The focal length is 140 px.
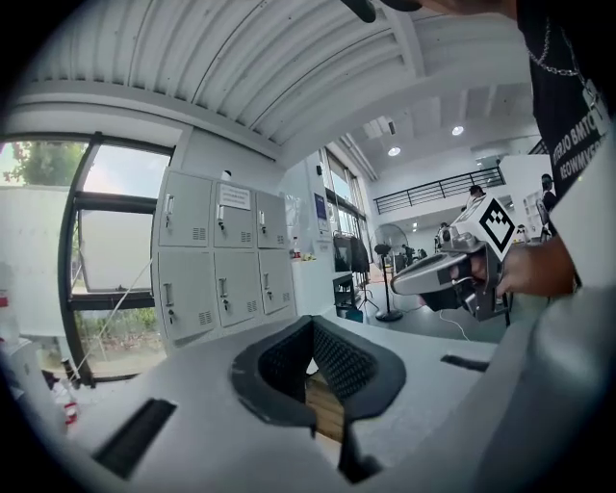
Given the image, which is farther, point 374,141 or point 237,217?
point 374,141

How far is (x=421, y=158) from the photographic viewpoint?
4588mm

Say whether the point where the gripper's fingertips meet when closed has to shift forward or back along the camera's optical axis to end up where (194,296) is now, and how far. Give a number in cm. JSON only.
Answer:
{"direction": "forward", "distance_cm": 49.7}

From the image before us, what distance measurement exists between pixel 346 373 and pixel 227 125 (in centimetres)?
200.3

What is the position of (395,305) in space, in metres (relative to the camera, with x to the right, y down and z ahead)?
(1.546, 1.080, 2.283)

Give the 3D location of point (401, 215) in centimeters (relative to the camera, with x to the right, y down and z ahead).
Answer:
(390.8, -128.6, 545.8)

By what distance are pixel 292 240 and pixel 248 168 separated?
103.8cm

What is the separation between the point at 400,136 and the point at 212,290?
6.796 m

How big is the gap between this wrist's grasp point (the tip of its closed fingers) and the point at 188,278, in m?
0.785

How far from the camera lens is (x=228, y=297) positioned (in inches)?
29.75

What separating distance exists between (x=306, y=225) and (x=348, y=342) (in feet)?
5.066

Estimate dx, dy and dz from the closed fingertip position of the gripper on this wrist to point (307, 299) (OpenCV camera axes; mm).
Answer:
(-20, 402, 1064)

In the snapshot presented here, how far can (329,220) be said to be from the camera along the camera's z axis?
2718 millimetres

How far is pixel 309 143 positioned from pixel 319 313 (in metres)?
1.948

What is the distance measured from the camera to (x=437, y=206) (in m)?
4.499

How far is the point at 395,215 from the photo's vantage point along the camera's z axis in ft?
18.459

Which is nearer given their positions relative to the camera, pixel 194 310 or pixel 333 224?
pixel 194 310

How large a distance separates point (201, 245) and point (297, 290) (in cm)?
77.7

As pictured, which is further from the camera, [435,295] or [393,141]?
[393,141]

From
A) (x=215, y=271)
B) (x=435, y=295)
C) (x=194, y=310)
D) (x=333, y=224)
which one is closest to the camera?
(x=435, y=295)

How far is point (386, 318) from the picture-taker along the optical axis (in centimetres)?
184.9

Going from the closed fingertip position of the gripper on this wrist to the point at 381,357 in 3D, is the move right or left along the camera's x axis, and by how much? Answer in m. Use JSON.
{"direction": "right", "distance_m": 0.024}

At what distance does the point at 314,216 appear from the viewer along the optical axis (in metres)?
2.354

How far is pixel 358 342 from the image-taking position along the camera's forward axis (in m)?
0.066

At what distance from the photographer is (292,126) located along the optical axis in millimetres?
1528

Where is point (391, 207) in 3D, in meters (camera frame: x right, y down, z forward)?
(3.630, -1.689, 5.817)

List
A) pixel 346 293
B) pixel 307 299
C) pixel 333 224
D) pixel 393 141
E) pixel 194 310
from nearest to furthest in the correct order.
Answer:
pixel 194 310 < pixel 307 299 < pixel 346 293 < pixel 333 224 < pixel 393 141
